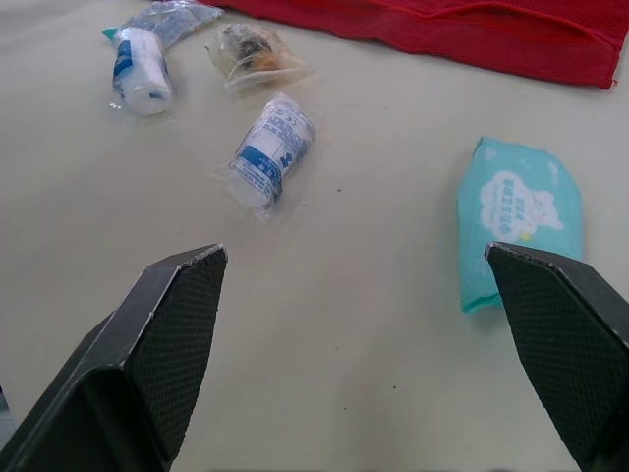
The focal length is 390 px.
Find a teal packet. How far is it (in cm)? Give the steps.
Position in the image: (518, 197)
Edge pixels: (458, 225), (582, 220)
Size in the image = sqrt((582 - 458)**2 + (225 - 220)**2) = 124 px
Physical size ~ 5.4 cm
Distance from the camera = focal length * physical size / size in the image = 390 * 5.4 / 124 = 17.0 cm
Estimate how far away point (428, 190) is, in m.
0.201
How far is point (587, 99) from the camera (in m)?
0.236
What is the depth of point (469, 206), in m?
0.169
